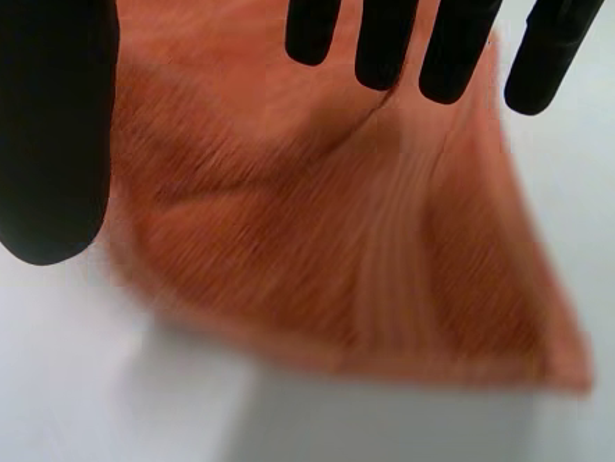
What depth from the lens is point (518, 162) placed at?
0.247 m

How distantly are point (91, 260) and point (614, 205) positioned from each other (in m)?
0.211

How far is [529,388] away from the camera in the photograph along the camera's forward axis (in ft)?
0.550

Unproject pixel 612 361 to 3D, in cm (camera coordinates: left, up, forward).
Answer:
(-9.8, -4.2, 17.7)

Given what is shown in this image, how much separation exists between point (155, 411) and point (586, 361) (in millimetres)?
133

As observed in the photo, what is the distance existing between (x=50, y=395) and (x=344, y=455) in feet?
0.272

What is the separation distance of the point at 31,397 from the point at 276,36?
227 mm

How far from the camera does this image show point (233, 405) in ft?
0.510

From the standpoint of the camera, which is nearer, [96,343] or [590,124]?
[96,343]

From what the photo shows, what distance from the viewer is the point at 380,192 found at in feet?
0.728

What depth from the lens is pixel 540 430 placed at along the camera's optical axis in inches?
6.25

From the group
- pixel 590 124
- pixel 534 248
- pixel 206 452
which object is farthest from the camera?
pixel 590 124

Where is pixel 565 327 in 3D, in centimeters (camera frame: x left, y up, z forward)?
(-8.7, -3.2, 18.5)

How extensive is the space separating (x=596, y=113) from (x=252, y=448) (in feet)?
0.816

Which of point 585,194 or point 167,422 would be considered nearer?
point 167,422

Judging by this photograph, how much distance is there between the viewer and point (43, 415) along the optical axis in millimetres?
149

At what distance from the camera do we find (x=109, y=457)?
0.471ft

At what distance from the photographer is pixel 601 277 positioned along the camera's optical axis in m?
0.202

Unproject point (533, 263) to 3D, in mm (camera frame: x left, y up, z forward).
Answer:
(-84, -12, 204)

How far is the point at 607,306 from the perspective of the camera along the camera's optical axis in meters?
0.193

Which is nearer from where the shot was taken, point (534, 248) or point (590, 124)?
point (534, 248)

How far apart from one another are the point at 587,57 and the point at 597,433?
0.258 meters

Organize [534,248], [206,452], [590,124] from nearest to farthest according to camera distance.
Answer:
[206,452] < [534,248] < [590,124]
